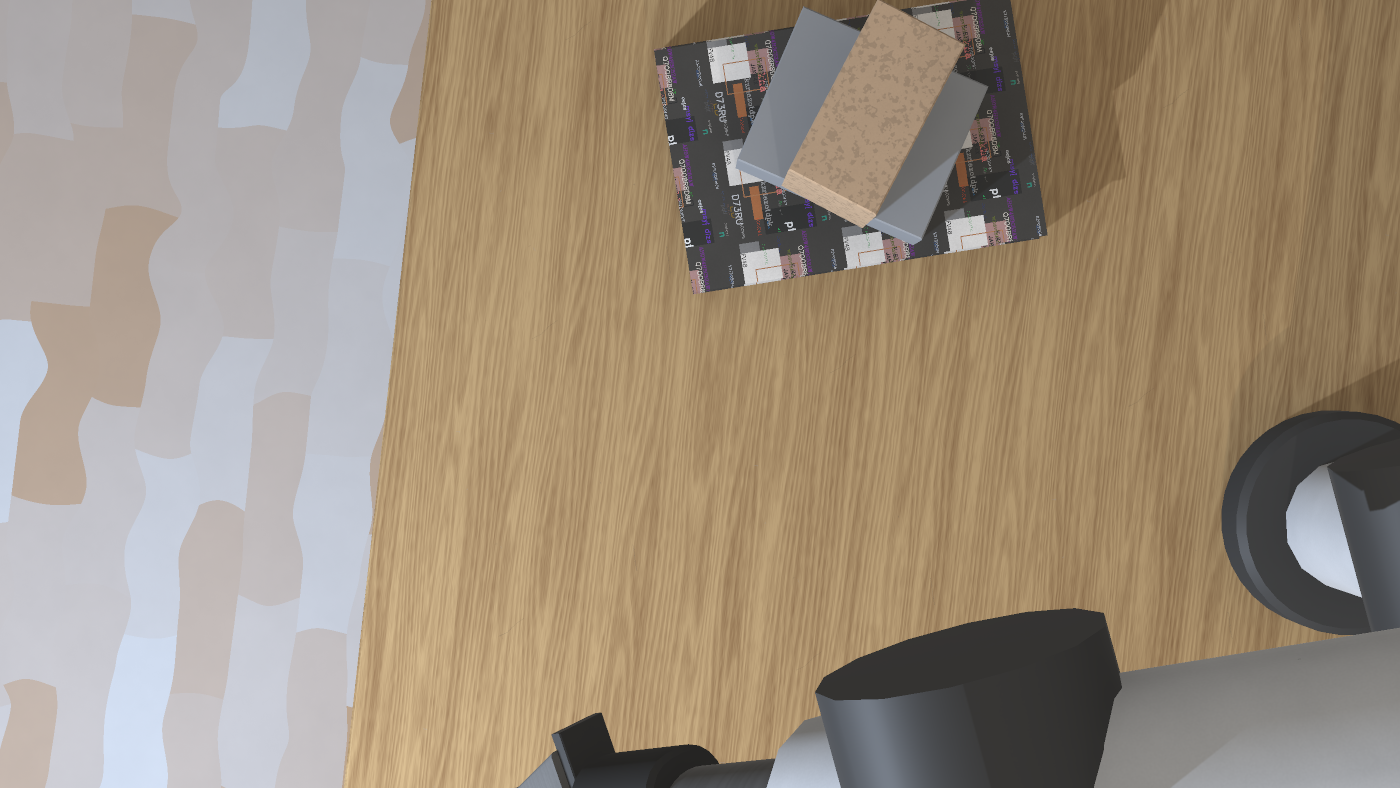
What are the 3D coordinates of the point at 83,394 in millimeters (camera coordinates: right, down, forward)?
(-589, 0, 1655)

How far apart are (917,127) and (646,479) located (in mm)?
256

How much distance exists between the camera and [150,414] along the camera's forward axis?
1.655 m

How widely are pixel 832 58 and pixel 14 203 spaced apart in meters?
1.050

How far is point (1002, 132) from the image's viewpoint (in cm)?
92.9

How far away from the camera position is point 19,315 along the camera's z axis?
165.4 centimetres

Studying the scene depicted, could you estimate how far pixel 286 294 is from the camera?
1654 millimetres

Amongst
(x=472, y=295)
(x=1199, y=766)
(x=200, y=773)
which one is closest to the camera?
(x=1199, y=766)

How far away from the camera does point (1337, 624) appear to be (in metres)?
0.921

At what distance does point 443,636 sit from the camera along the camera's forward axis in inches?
37.65

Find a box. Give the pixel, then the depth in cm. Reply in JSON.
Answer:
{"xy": [873, 114], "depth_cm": 82.0}

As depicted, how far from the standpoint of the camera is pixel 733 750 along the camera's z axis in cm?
95.7

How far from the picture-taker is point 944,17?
92.9cm

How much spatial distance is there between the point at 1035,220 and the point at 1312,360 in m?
0.176

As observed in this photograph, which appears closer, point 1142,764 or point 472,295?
point 1142,764

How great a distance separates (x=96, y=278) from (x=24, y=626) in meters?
0.340

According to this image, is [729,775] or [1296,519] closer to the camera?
[729,775]

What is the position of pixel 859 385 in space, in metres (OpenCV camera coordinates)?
(0.088, -0.005, 0.955)
